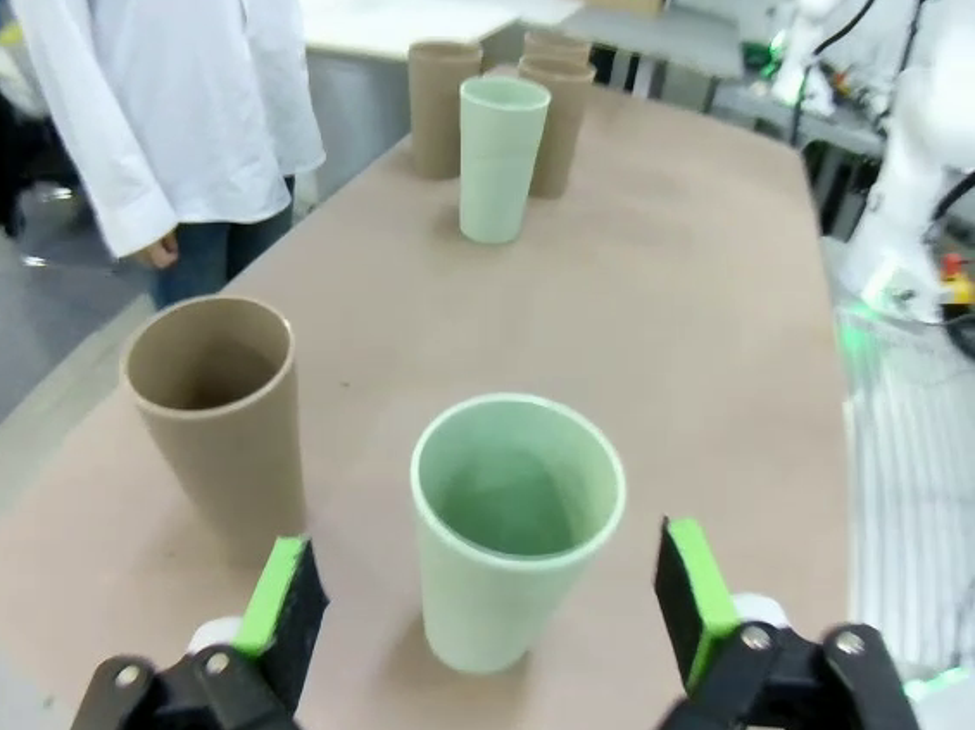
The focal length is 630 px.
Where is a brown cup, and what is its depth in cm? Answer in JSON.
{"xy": [209, 368], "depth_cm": 34.4}
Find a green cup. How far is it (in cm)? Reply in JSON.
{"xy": [504, 109], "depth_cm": 54.2}
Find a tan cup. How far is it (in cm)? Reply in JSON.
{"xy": [566, 78], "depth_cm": 62.5}
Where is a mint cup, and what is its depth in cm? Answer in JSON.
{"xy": [516, 477], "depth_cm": 30.8}
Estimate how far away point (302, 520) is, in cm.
39.7
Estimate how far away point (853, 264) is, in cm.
87.8
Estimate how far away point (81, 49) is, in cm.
56.1
